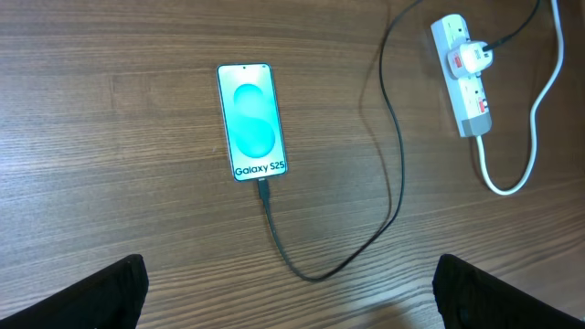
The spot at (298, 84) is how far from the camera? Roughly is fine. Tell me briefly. Roughly 41 cm.
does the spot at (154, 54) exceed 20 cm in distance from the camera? Yes
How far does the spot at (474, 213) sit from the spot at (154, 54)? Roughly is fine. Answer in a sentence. I'd say 56 cm.
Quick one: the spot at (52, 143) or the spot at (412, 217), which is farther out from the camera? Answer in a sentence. The spot at (412, 217) is the farther one.
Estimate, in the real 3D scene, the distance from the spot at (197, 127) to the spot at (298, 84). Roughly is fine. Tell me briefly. Straight line: 15 cm.
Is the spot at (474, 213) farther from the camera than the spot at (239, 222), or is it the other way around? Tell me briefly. The spot at (474, 213), by depth.
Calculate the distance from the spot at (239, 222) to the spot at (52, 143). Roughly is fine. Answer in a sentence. That's roughly 21 cm.
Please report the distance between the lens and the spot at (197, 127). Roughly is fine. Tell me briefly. Roughly 36 cm.
